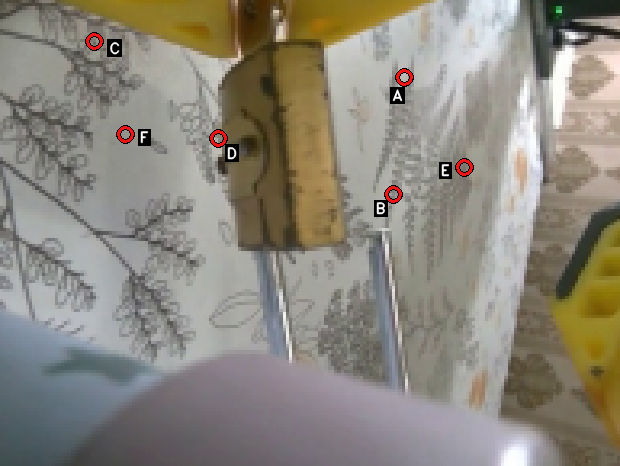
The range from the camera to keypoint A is 0.211 m.
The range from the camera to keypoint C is 0.084 m.
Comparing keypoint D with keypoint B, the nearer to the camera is keypoint D.
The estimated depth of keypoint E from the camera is 0.312 m.
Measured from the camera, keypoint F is 0.092 m away.
